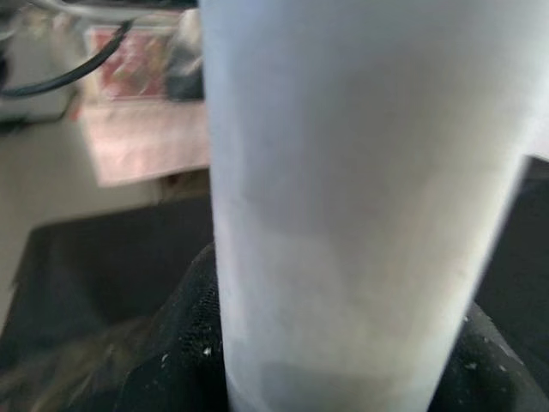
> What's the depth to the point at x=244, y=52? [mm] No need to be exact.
approx. 50 mm
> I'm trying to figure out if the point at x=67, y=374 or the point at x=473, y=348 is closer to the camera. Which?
the point at x=473, y=348
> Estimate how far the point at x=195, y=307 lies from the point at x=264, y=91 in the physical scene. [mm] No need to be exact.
approx. 40 mm
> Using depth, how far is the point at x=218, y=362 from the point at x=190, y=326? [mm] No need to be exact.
approx. 8 mm
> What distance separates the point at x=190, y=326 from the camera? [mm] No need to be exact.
approx. 61 mm
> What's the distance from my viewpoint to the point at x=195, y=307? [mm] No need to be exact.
approx. 64 mm
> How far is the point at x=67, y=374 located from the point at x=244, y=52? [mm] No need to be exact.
approx. 296 mm
